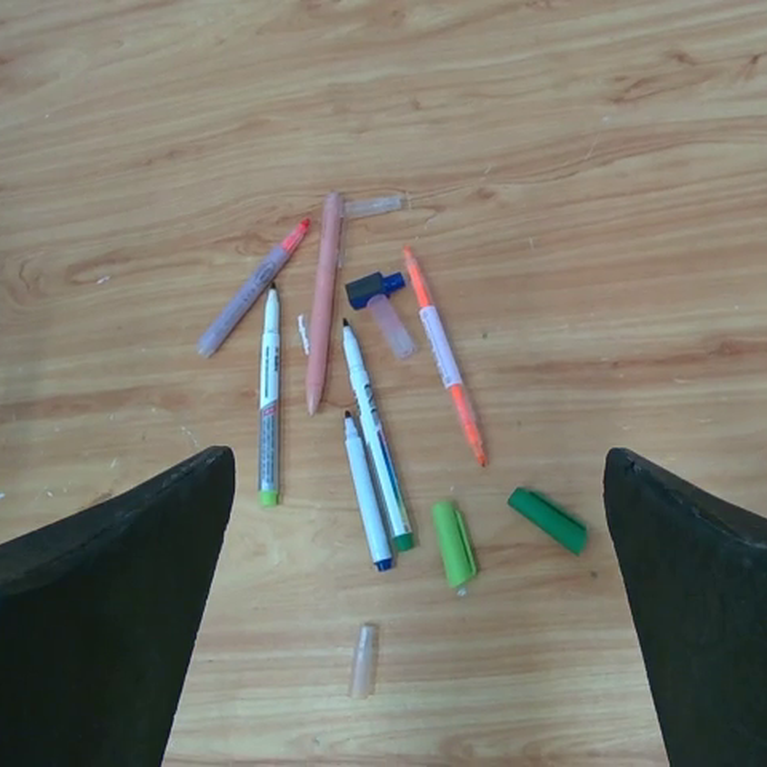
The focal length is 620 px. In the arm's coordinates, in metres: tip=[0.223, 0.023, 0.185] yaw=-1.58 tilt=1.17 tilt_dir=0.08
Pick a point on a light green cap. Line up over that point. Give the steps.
Light green cap: at (454, 544)
Where the gripper would land: (482, 518)
Error right in the picture ≈ -0.014 m
Error up in the picture ≈ -0.012 m
Picture right, in the arm's axes = (cos(yaw), sin(yaw)) = (cos(-1.58), sin(-1.58)) = (-0.009, -1.000)
Picture up, in the arm's axes = (-sin(yaw), cos(yaw)) = (1.000, -0.009)
Move = error right * picture right + error up * picture up = -0.014 * (-0.009, -1.000) + (-0.012) * (1.000, -0.009) = (-0.012, 0.014) m
Target = tip + move = (0.223, 0.023) + (-0.012, 0.014) = (0.211, 0.037) m
Distance to move = sqrt((-0.012)^2 + 0.014^2) = 0.018 m
Lined up before moving (within 0.02 m)? 0.018 < 0.02, so yes
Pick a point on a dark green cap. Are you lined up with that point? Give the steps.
Dark green cap: at (548, 520)
Where the gripper would land: (482, 518)
Error right in the picture ≈ 0.033 m
Error up in the picture ≈ -0.002 m
Picture right, in the arm's axes = (cos(yaw), sin(yaw)) = (cos(-1.58), sin(-1.58)) = (-0.009, -1.000)
Picture up, in the arm's axes = (-sin(yaw), cos(yaw)) = (1.000, -0.009)
Move = error right * picture right + error up * picture up = 0.033 * (-0.009, -1.000) + (-0.002) * (1.000, -0.009) = (-0.002, -0.033) m
Target = tip + move = (0.223, 0.023) + (-0.002, -0.033) = (0.221, -0.010) m
Distance to move = sqrt((-0.002)^2 + (-0.033)^2) = 0.033 m
Lined up (within 0.02 m)? 0.033 >= 0.02, so no
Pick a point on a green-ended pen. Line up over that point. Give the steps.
Green-ended pen: at (373, 432)
Where the gripper would land: (482, 518)
Error right in the picture ≈ -0.057 m
Error up in the picture ≈ 0.045 m
Picture right, in the arm's axes = (cos(yaw), sin(yaw)) = (cos(-1.58), sin(-1.58)) = (-0.009, -1.000)
Picture up, in the arm's axes = (-sin(yaw), cos(yaw)) = (1.000, -0.009)
Move = error right * picture right + error up * picture up = -0.057 * (-0.009, -1.000) + 0.045 * (1.000, -0.009) = (0.046, 0.057) m
Target = tip + move = (0.223, 0.023) + (0.046, 0.057) = (0.269, 0.080) m
Distance to move = sqrt(0.046^2 + 0.057^2) = 0.073 m
Lined up before moving (within 0.02 m)? 0.073 >= 0.02, so no
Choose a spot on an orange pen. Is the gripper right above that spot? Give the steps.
Orange pen: at (445, 355)
Where the gripper would land: (482, 518)
Error right in the picture ≈ -0.018 m
Error up in the picture ≈ 0.086 m
Picture right, in the arm's axes = (cos(yaw), sin(yaw)) = (cos(-1.58), sin(-1.58)) = (-0.009, -1.000)
Picture up, in the arm's axes = (-sin(yaw), cos(yaw)) = (1.000, -0.009)
Move = error right * picture right + error up * picture up = -0.018 * (-0.009, -1.000) + 0.086 * (1.000, -0.009) = (0.086, 0.017) m
Target = tip + move = (0.223, 0.023) + (0.086, 0.017) = (0.309, 0.040) m
Distance to move = sqrt(0.086^2 + 0.017^2) = 0.088 m
Lined up (within 0.02 m)? 0.088 >= 0.02, so no
